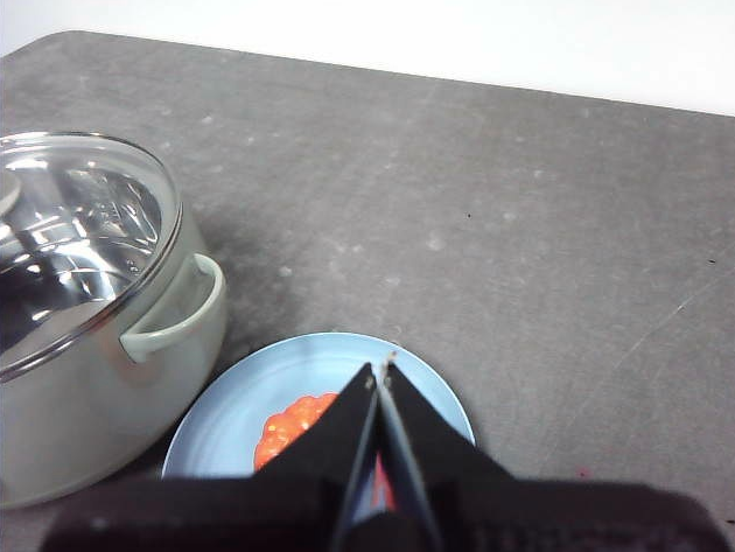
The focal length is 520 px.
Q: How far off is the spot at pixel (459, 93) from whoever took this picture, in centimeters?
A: 71.4 cm
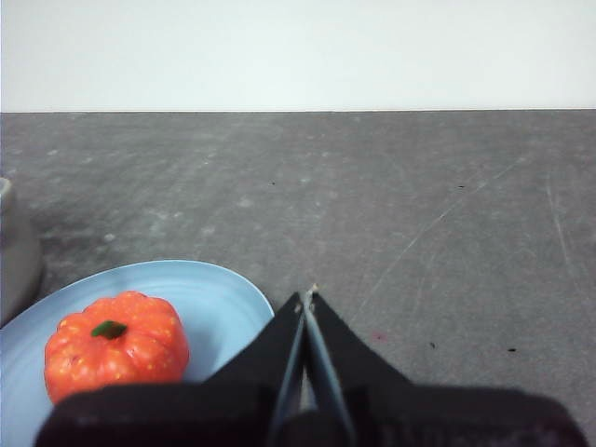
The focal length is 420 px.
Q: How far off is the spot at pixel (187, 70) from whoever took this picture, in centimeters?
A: 75.7 cm
